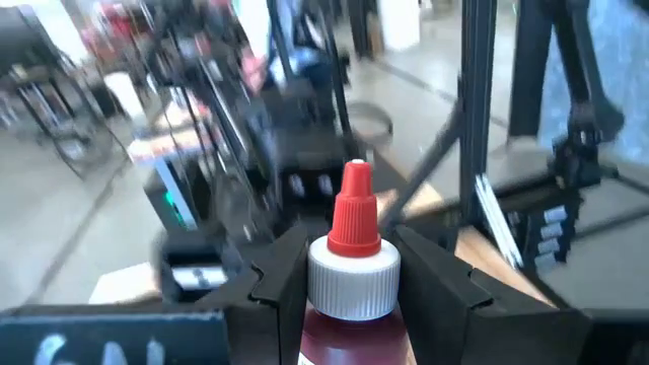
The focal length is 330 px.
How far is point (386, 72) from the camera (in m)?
4.32
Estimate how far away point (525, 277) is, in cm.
52.2
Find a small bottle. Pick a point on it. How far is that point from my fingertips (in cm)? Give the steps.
Where the fingertips would meet: pixel (356, 242), depth ~ 11.0 cm
Small bottle: pixel (355, 335), depth ~ 8.5 cm
Forward = object depth - fingertip depth = 8.5 - 11.0 = -2.5 cm
Right of the fingertips ~ -0.3 cm
Down from the fingertips ~ 2.0 cm
Straight-line distance = sqrt(forward**2 + right**2 + down**2) = sqrt((-2.5)**2 + (-0.3)**2 + 2.0**2) = 3.2 cm
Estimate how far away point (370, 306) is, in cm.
8.2
